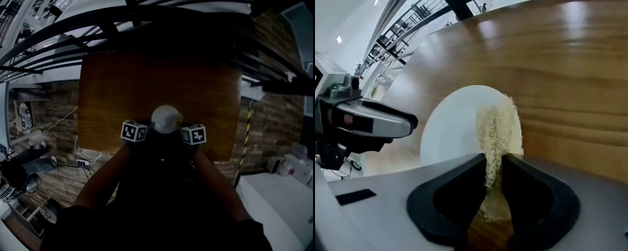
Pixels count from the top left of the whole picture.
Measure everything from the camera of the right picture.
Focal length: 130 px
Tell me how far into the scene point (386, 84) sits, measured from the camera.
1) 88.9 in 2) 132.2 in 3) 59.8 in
3
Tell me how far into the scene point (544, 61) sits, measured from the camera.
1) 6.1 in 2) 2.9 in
1
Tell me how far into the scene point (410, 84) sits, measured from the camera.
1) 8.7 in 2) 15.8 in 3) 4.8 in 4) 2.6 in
2
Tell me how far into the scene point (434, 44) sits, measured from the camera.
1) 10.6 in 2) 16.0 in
2
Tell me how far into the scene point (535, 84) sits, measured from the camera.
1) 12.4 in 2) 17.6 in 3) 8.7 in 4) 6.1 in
4
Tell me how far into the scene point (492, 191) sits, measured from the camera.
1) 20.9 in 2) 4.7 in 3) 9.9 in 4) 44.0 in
2
